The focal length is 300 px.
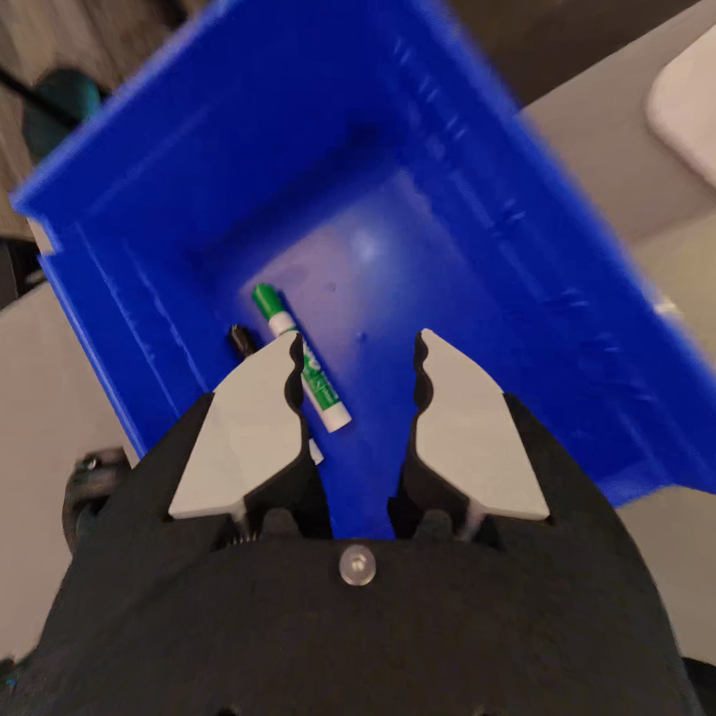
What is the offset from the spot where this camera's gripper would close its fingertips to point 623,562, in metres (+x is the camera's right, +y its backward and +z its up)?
(0.046, 0.090, -0.046)

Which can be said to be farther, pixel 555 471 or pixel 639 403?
pixel 639 403

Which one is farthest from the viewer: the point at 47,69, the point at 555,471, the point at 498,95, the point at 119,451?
the point at 47,69

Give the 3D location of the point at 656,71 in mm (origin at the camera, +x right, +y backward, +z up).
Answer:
(186, -188, 179)

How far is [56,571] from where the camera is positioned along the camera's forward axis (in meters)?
0.39

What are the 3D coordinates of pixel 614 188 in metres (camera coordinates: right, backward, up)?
(0.165, -0.193, 0.109)

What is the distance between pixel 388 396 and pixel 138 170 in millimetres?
207

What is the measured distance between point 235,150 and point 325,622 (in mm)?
234

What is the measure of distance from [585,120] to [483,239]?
0.389 feet

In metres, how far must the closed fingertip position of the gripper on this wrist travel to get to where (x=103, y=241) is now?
0.18

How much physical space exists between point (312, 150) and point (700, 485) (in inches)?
11.09

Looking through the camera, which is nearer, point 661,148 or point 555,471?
point 555,471

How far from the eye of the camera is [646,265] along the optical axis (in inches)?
7.47

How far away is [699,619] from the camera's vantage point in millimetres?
186

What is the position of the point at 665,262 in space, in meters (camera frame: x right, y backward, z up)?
(0.192, -0.188, 0.060)

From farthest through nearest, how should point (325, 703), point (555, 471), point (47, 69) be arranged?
point (47, 69), point (555, 471), point (325, 703)

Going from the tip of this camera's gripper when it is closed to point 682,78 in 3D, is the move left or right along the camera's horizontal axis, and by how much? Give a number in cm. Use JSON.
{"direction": "right", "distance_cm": 19.6}

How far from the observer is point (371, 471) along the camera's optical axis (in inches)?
8.84

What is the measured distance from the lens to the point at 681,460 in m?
0.13

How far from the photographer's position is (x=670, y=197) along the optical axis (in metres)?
0.19

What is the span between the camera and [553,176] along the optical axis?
108mm

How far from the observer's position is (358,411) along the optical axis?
22.6cm

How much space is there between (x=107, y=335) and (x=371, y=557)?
0.18 m

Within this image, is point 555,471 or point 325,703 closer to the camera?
point 325,703

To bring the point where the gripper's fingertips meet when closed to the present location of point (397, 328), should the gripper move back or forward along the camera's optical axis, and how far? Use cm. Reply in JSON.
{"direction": "forward", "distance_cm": 7.5}

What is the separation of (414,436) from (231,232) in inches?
9.30

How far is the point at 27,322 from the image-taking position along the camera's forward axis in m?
0.39
